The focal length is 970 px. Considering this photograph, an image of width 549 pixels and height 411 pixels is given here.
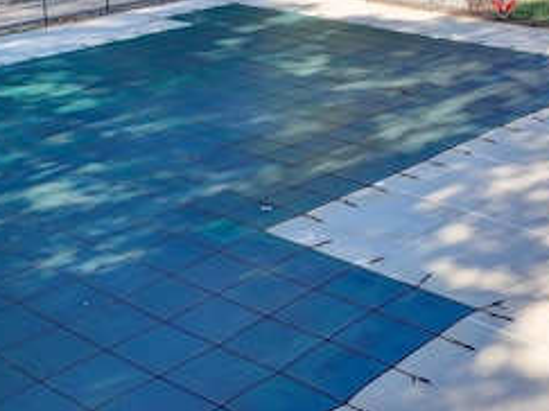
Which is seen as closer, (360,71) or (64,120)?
(64,120)

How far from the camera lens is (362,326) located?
1109cm

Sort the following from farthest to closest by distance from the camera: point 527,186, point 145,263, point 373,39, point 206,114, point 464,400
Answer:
point 373,39 > point 206,114 > point 527,186 > point 145,263 > point 464,400

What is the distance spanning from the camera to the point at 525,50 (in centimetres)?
2306

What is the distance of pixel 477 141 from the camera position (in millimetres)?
17061

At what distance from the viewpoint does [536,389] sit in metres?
10.1

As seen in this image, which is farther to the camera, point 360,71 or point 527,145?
point 360,71

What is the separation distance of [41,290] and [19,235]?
66.0 inches

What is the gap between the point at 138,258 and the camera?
12627mm

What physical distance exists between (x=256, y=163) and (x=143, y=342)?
5768mm

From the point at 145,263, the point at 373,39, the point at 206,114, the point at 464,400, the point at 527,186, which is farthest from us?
the point at 373,39

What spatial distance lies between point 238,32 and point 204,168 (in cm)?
961

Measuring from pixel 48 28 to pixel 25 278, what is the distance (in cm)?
1456

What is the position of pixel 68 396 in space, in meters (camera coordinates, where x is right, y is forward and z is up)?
(-2.09, 9.67, -1.94)

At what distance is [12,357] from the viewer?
10.3 metres

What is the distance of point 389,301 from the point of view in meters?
11.7

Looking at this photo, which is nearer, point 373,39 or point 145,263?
point 145,263

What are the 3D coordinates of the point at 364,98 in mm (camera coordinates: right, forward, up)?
(1763, 19433, 2111)

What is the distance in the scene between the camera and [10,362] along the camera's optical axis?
402 inches

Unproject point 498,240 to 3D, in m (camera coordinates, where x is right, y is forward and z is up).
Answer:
(3.01, 13.38, -0.48)

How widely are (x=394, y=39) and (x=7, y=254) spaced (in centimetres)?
1391

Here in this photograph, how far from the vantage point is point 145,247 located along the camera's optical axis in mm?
12942

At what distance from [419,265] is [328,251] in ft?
3.91
